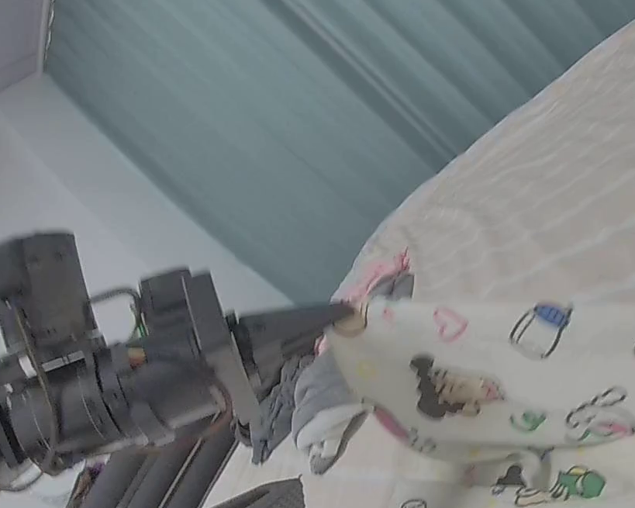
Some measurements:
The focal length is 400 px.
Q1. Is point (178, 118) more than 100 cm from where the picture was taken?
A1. yes

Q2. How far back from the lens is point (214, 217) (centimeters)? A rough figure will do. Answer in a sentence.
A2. It's 267 cm away.

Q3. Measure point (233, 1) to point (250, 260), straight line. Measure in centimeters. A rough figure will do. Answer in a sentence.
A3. I'd say 153 cm.

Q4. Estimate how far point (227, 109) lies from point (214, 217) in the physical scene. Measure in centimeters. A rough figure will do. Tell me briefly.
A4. Looks like 77 cm.

